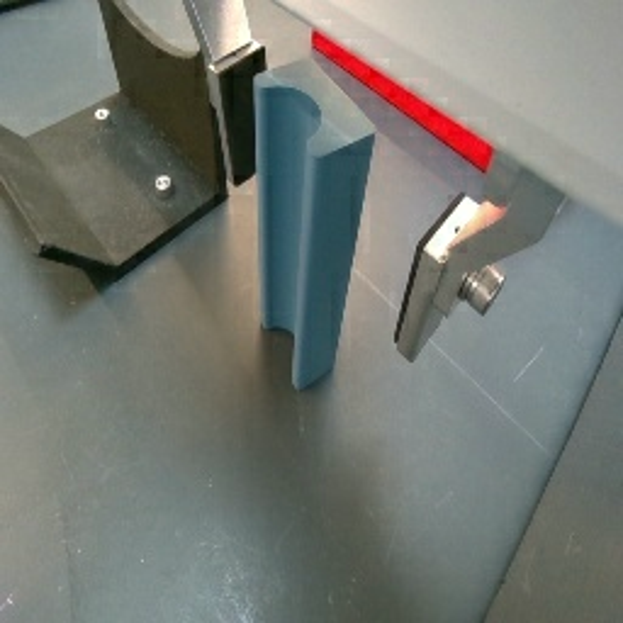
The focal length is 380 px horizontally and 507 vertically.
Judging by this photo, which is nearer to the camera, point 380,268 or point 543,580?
point 543,580

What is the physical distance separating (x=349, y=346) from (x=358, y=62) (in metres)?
0.21

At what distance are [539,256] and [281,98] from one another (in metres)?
0.19

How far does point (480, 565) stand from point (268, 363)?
4.41 inches

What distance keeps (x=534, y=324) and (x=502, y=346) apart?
26 mm

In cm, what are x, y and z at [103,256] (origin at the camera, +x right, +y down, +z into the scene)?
(-10.7, -2.2, 20.1)

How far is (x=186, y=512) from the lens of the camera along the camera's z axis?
154 millimetres

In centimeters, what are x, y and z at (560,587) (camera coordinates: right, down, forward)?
(8.9, 7.2, 13.0)

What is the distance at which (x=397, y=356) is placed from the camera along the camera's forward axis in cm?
19.6

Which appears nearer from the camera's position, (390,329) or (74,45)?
(390,329)

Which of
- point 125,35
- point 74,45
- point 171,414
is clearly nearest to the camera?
point 171,414

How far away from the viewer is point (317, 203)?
116 mm

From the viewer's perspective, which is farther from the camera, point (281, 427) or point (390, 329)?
point (390, 329)

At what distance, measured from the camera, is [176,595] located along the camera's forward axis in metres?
0.14

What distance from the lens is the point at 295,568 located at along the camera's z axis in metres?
0.15

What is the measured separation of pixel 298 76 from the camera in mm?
124

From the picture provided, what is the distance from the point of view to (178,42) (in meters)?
0.34

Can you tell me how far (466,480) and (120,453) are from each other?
15.2cm

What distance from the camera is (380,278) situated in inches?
8.67

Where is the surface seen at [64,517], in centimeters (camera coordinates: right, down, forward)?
(-9.6, 6.2, 15.1)

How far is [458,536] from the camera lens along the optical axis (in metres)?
0.16

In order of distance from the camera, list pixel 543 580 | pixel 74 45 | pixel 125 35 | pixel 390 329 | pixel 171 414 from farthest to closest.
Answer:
pixel 74 45
pixel 125 35
pixel 390 329
pixel 171 414
pixel 543 580

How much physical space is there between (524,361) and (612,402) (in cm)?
3.8
